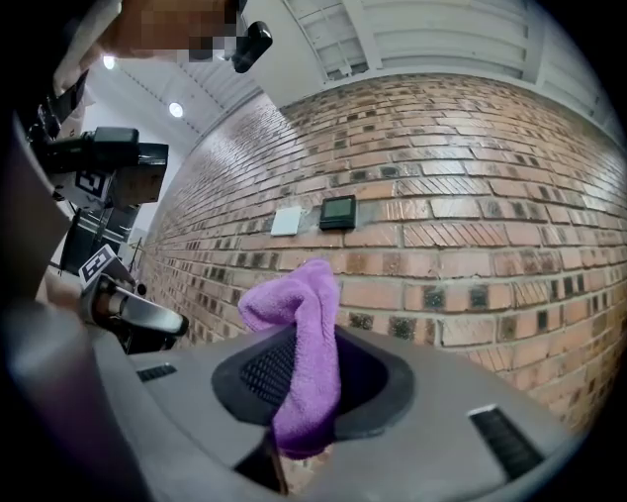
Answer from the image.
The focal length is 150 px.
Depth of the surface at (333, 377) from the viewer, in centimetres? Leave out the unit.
8.6
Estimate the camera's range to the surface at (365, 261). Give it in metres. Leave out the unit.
0.296
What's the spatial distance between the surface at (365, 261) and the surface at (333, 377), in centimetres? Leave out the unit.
23.8
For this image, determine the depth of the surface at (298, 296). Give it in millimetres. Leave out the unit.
106
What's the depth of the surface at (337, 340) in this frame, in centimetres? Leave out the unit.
9.5
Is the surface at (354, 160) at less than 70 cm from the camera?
Yep
